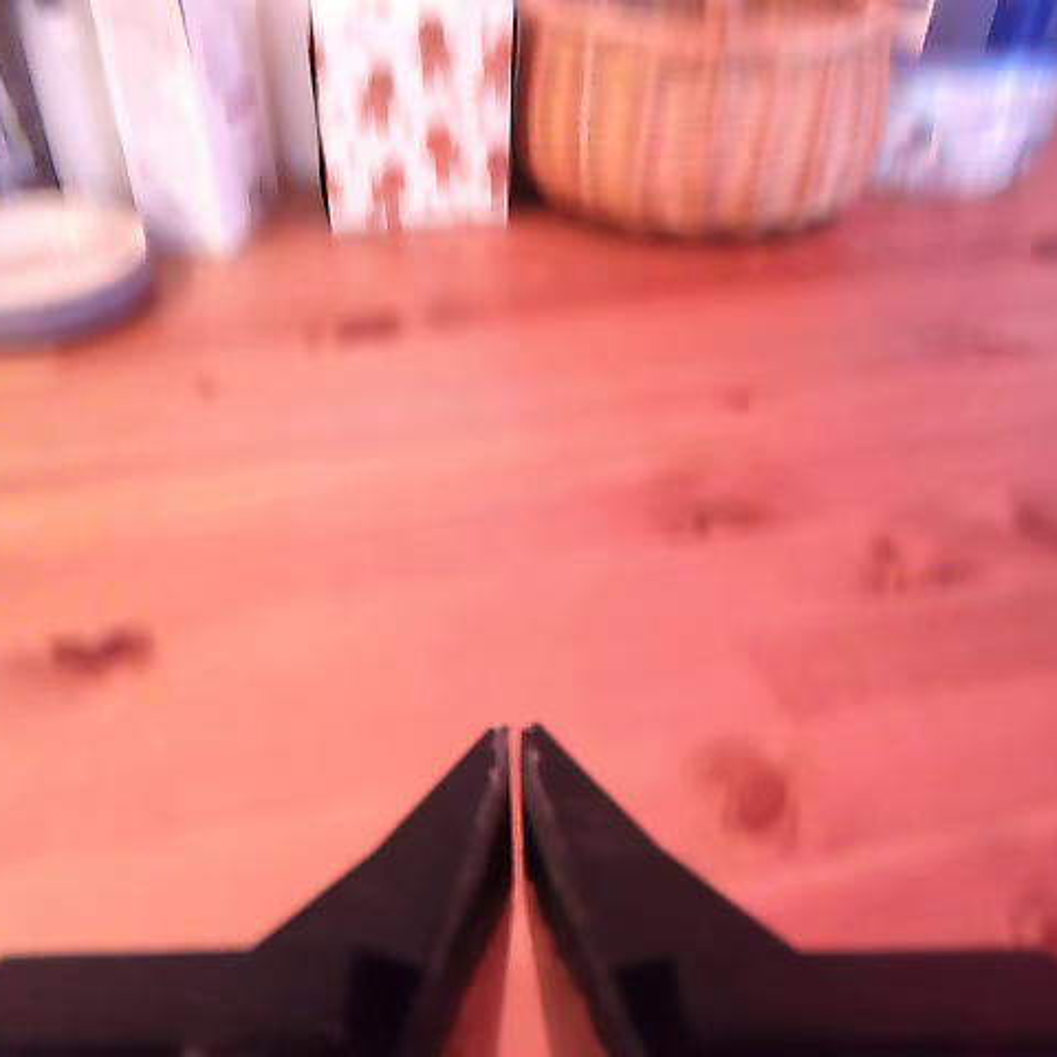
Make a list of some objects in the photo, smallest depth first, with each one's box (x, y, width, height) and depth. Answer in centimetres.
white carton: [92, 0, 183, 253], 53.0 cm
wicker basket: [522, 0, 370, 236], 54.4 cm
white patterned box: [310, 0, 205, 233], 57.3 cm

